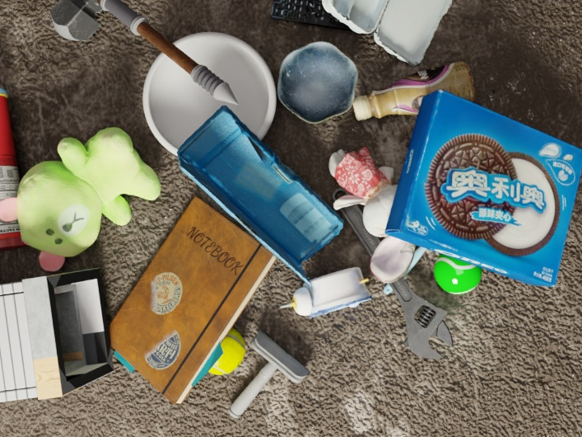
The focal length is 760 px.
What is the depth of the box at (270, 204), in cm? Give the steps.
Edges: (195, 130), (319, 250)
Actual size ≈ 22.1 cm
Size in the image = √((319 − 195)² + (250 − 130)²) = 173 px
Distance from the camera = focal length × actual size ÷ size in the image = 760 × 22.1 ÷ 173 = 97.1 cm
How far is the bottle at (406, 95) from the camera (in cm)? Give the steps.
Edges: (352, 109), (472, 79)
Actual size ≈ 17.0 cm
Size in the image = √((472 − 352)² + (109 − 79)²) = 124 px
Distance from the camera = focal length × actual size ÷ size in the image = 760 × 17.0 ÷ 124 = 104.2 cm
